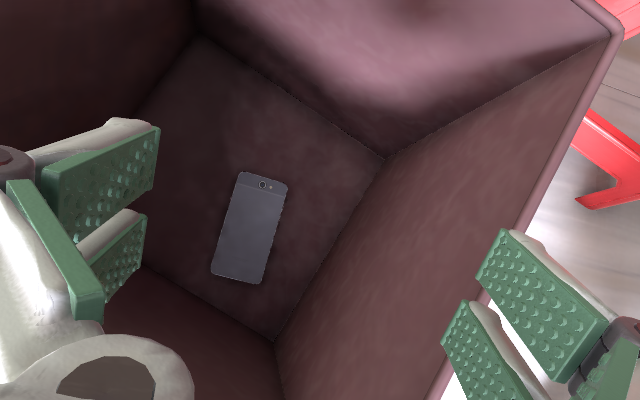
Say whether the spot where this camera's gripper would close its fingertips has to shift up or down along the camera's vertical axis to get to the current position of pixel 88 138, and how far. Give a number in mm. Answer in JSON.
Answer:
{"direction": "up", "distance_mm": 30}

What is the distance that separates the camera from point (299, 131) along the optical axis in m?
0.589

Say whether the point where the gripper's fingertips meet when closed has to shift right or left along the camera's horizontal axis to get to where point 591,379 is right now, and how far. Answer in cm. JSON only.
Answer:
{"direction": "right", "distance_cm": 5.2}

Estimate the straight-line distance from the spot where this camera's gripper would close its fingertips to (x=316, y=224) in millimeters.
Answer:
453

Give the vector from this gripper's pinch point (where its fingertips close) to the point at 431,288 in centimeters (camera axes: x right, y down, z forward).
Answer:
(7.3, 4.1, 11.3)

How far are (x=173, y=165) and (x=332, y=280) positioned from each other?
0.943ft

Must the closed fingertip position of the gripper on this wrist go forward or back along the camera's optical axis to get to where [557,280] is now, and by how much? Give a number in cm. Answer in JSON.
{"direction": "back", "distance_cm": 3.1}

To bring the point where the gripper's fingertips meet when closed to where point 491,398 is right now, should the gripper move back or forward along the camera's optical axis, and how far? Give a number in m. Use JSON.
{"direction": "back", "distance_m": 0.020}

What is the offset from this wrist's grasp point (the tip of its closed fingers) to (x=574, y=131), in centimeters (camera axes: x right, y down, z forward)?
(14.3, -5.4, 8.1)

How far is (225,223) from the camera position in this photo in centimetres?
54.8

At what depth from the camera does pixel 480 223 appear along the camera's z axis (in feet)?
0.771

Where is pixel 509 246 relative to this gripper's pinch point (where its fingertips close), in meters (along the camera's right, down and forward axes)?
(0.061, -0.001, -0.009)

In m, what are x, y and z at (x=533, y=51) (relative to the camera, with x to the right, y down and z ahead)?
(0.154, -0.107, 0.270)

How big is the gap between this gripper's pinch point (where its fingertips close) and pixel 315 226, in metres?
0.452

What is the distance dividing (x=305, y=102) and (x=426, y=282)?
0.405 m

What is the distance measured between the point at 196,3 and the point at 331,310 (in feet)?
1.403

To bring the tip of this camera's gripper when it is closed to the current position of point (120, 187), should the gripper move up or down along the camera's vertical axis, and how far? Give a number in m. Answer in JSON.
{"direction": "up", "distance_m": 0.019}

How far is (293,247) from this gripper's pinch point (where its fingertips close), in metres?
0.448

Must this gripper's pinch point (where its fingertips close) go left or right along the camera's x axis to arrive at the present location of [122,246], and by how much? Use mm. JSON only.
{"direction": "left", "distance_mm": 56}

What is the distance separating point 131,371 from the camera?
37 mm
